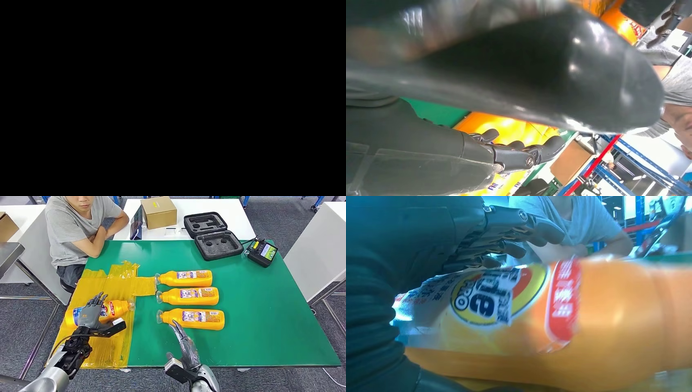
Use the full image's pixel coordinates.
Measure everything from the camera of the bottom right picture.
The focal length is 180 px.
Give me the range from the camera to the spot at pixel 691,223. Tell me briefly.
Seen from the camera, the spot at pixel 691,223 lies at a depth of 23.2 inches.

